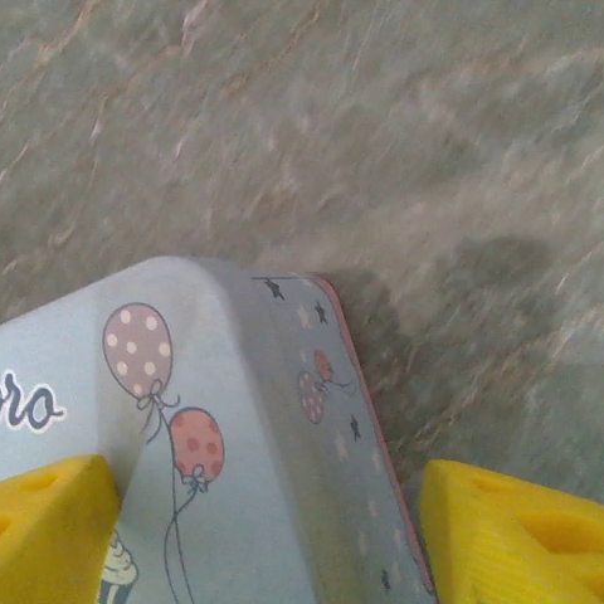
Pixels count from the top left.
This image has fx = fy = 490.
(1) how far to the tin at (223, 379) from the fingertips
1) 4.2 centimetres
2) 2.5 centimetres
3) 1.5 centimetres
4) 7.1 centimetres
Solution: 2
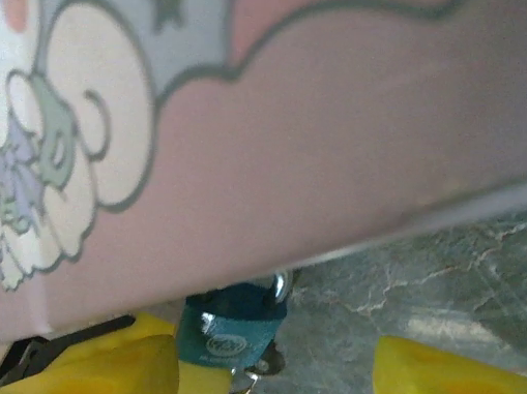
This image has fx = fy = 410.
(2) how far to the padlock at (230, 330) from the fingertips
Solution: 1.5 centimetres.
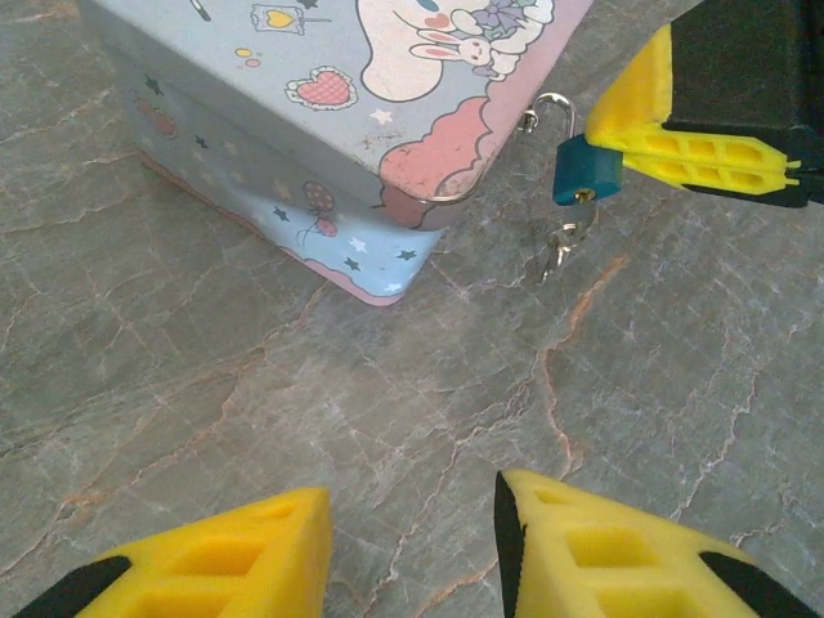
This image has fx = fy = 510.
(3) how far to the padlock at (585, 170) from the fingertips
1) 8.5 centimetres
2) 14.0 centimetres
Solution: 2
